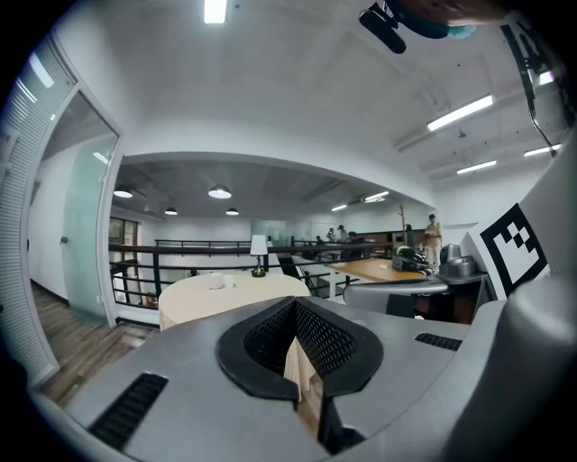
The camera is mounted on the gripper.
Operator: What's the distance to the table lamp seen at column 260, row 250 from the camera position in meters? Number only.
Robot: 1.16
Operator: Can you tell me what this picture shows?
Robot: A wide fisheye view from a gripper looks across a bright indoor space with a cloth-covered table, a railing, desks and ceiling lights.
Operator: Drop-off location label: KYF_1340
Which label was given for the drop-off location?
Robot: KYF_1340
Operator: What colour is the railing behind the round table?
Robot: The railing is black.
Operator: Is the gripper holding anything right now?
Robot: Nothing that can be clearly seen
